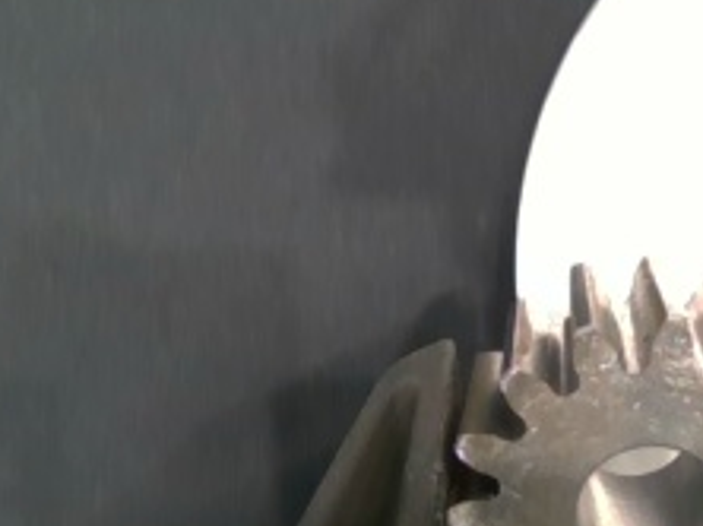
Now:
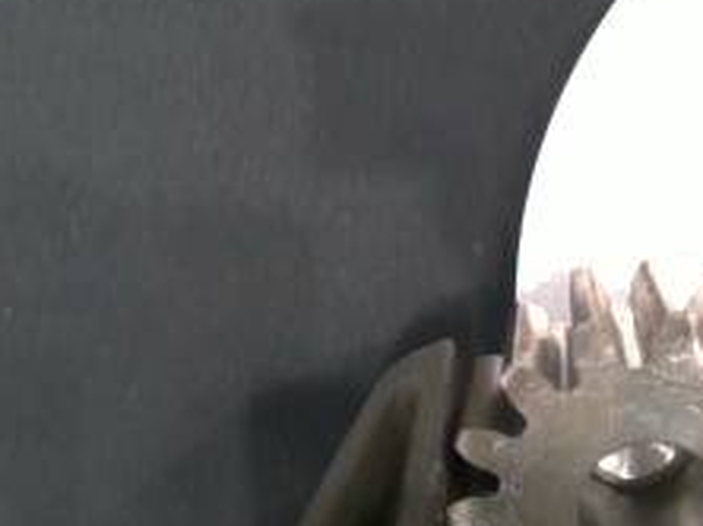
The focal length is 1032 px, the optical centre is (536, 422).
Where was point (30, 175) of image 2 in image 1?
[73, 151]
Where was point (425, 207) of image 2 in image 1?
[434, 182]
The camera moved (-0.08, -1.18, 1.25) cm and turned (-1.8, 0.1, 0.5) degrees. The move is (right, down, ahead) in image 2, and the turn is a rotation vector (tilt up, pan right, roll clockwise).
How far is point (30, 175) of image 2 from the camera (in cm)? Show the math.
In image 1: (73, 151)
Lens distortion: small
Corrected for the turn = (73, 151) rotated by (1.8, -0.1, -0.5) degrees = (64, 120)
Disparity in y = 120 − 175 = -55 px
Pixels from centre = 120 − 422 = -302 px
Depth = (focal length × move down − pixels from centre × move ahead) / disparity = (1032 × (-1.18) − (-302) × 1.25) / (-55) = (-1217.76 − (-377.5)) / (-55) = -840.26 / (-55) = 15.3 cm
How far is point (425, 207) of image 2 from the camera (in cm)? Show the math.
In image 1: (434, 182)
Lens distortion: small
Corrected for the turn = (434, 182) rotated by (1.8, -0.1, -0.5) degrees = (429, 148)
Disparity in y = 148 − 207 = -59 px
Pixels from centre = 148 − 422 = -274 px
Depth = (focal length × move down − pixels from centre × move ahead) / disparity = (1032 × (-1.18) − (-274) × 1.25) / (-59) = (-1217.76 − (-342.5)) / (-59) = -875.26 / (-59) = 14.8 cm
